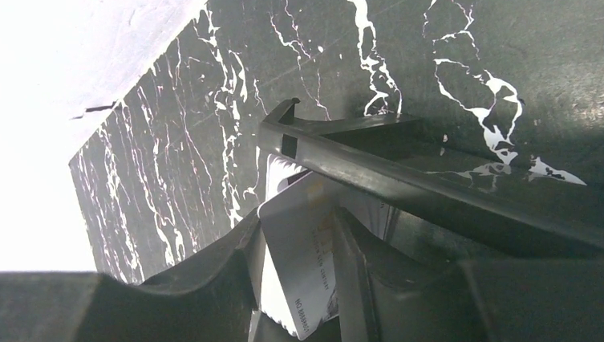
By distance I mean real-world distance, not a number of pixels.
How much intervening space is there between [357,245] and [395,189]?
19mm

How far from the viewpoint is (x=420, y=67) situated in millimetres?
157

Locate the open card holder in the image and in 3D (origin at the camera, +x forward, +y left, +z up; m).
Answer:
(381, 167), at (0.099, -0.023, 0.001)

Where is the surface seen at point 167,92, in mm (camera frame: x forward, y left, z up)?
(338, 131, 76)

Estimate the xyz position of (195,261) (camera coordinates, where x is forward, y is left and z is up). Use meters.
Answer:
(0.087, 0.027, -0.023)

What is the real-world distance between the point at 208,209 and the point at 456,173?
25.1 cm

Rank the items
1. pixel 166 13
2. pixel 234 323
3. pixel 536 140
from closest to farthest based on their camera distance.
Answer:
pixel 234 323 < pixel 536 140 < pixel 166 13

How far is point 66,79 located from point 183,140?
0.463 feet

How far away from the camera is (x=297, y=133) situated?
0.121 metres

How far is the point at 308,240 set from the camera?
144 millimetres

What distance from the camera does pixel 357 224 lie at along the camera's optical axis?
116 millimetres

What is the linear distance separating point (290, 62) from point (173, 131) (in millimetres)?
179

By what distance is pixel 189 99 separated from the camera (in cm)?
31.0

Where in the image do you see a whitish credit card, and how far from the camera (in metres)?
[303,274], 0.147 metres

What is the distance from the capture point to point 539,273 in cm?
3.3

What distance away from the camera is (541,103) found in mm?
127

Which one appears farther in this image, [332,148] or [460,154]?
[460,154]

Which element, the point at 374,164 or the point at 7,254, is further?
the point at 7,254

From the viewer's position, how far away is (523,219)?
0.077m
